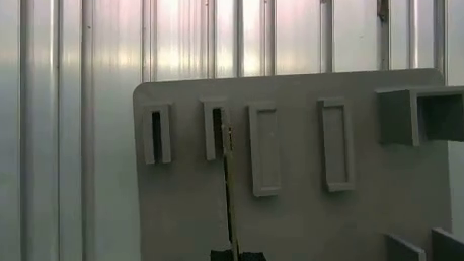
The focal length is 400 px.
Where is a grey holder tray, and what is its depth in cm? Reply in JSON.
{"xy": [339, 152], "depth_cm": 25.5}
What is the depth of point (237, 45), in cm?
27.0
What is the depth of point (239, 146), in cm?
25.8
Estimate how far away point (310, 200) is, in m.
0.261
